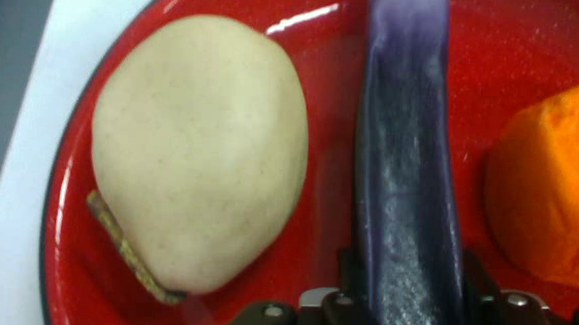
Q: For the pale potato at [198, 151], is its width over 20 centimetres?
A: no
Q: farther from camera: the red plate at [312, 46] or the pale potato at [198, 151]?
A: the red plate
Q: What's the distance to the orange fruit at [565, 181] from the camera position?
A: 0.174 metres
